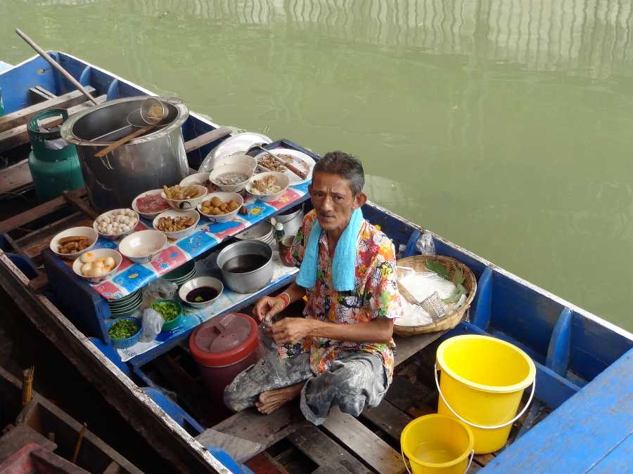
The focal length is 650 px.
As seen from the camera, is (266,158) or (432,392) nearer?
(432,392)

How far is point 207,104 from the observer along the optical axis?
9202 millimetres

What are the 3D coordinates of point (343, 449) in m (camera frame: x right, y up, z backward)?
(0.15, -1.15, -3.53)

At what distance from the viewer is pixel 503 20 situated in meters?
10.3

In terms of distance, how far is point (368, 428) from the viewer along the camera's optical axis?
3742mm

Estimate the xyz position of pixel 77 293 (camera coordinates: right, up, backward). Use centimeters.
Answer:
(-146, -35, -393)

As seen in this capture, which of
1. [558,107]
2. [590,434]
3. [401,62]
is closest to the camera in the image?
[590,434]

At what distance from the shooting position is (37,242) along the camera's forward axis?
15.3 feet

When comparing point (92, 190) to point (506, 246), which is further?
point (506, 246)

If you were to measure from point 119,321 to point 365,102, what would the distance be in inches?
220

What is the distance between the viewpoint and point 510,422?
10.8 ft

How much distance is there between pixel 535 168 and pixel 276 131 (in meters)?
3.23

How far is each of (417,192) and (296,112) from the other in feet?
8.23

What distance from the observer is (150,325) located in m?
4.02

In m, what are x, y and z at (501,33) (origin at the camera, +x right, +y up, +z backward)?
(2.88, 3.18, -10.25)

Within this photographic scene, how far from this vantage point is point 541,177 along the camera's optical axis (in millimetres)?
7110

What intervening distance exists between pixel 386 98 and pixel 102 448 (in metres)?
6.68

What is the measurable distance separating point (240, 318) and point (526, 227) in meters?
3.61

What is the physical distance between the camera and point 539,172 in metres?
7.19

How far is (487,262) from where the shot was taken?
4255 mm

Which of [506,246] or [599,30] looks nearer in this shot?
[506,246]

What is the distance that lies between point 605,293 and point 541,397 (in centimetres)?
238

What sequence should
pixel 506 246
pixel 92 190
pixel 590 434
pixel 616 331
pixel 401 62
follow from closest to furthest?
pixel 590 434 → pixel 616 331 → pixel 92 190 → pixel 506 246 → pixel 401 62
